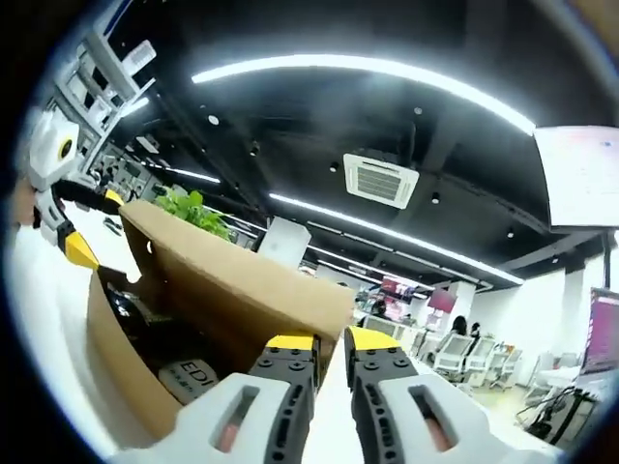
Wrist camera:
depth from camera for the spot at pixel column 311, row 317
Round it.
0.10 metres
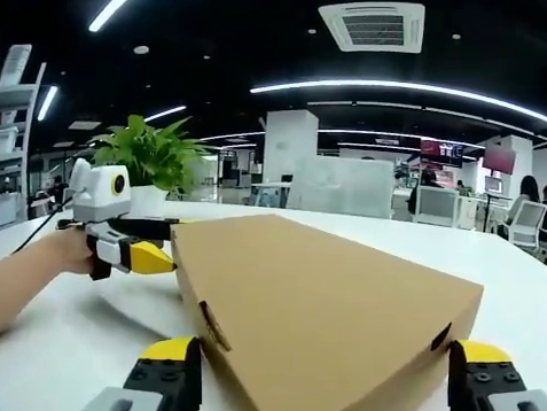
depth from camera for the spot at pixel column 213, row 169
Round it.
5.45 metres
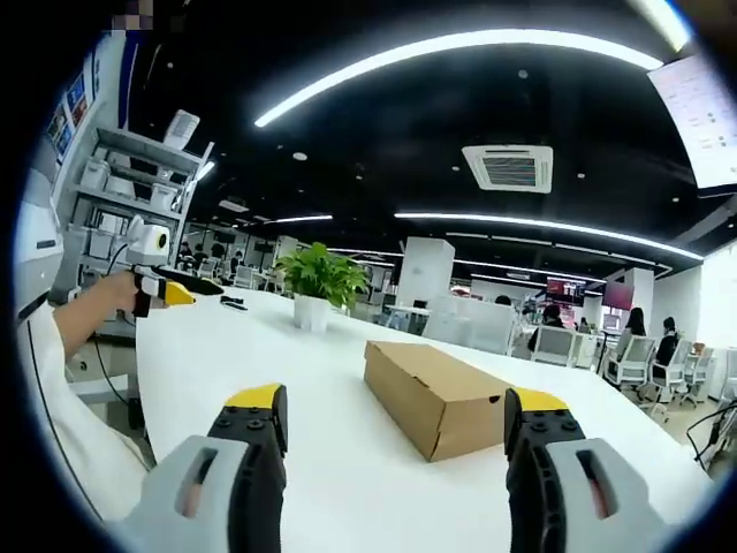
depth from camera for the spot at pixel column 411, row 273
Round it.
5.08 metres
